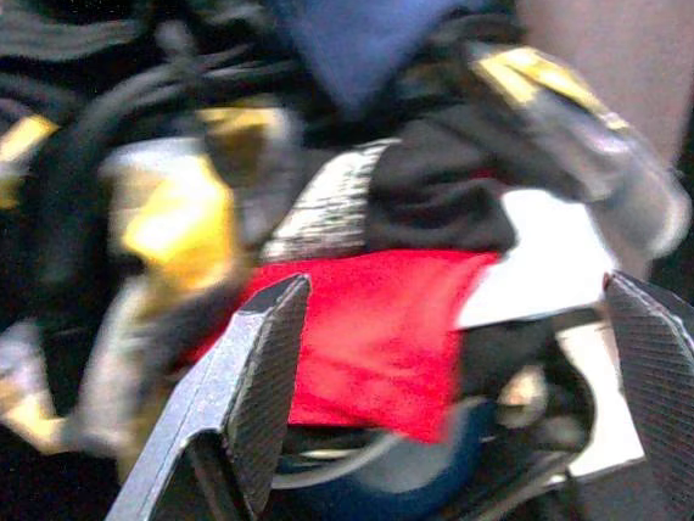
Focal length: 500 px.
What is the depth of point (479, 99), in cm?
25.6
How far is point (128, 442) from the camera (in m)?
0.19
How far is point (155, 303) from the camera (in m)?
0.17
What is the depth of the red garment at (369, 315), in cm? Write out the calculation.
True size ≈ 6.8 cm
Edge pixels: (363, 426), (373, 254)
Apparent size = √((373 − 363)² + (426 − 254)²) = 172 px
Depth = focal length × true size ÷ apparent size = 500 × 6.8 ÷ 172 = 19.8 cm
